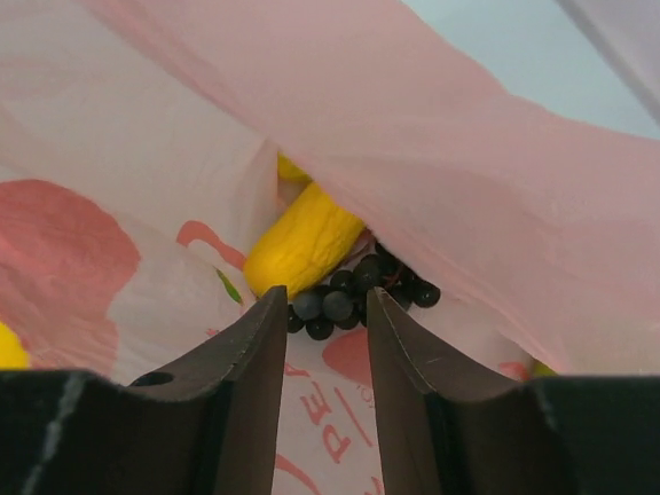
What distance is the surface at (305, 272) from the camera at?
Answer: Around 28.8 cm.
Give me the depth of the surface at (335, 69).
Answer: Around 34.4 cm.
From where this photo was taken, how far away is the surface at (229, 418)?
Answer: Around 6.6 cm.
